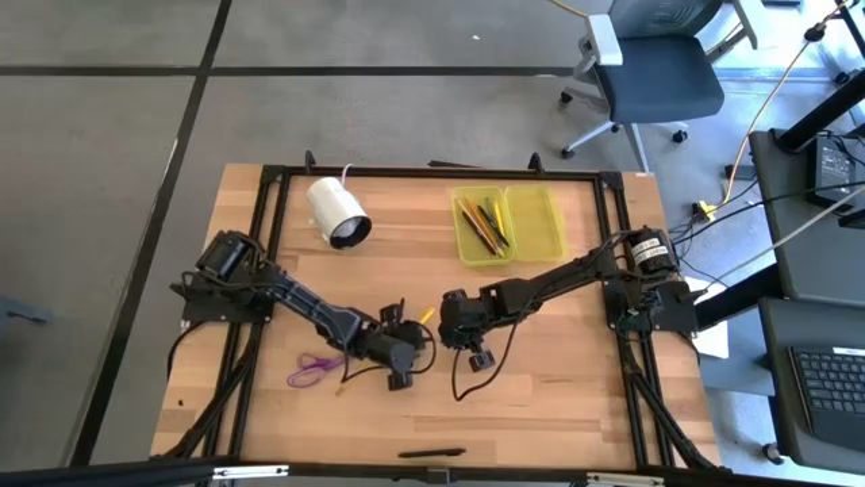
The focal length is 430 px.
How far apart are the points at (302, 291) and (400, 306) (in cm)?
28.4
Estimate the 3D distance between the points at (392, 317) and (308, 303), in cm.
25.7
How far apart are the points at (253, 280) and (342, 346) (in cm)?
26.7
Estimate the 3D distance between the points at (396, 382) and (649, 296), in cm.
55.3
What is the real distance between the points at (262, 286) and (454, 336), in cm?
39.5
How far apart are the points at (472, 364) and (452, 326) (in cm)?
13.9
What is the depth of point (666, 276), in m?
0.690
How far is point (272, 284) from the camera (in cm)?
68.4
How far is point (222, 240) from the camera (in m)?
0.685
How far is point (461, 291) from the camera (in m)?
0.971
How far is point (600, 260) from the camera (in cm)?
69.3
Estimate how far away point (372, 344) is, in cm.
81.4
